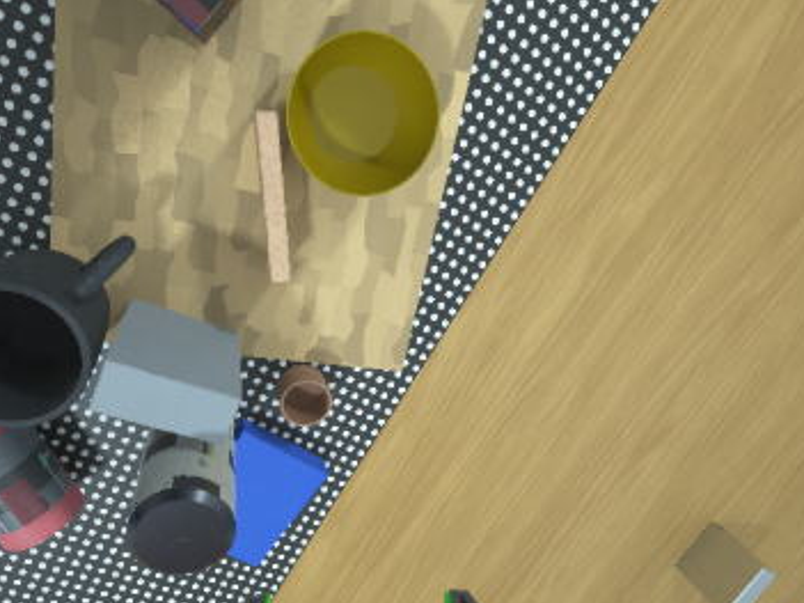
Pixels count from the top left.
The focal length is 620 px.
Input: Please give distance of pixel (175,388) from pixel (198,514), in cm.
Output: 6.3
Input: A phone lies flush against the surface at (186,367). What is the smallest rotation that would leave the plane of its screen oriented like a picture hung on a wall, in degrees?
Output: 0
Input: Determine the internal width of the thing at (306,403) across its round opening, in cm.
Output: 3.1
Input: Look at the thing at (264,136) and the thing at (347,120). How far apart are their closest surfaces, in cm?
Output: 0.4
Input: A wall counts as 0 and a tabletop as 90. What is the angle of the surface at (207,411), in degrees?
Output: 90
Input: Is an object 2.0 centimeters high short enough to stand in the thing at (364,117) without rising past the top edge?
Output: Yes.
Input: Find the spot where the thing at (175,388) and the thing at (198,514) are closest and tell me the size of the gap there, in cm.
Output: 1.0
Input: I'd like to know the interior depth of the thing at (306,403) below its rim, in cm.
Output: 2.4
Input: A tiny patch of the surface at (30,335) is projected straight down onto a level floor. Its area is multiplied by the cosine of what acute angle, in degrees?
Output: 0
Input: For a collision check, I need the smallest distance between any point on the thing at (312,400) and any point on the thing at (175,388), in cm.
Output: 3.8
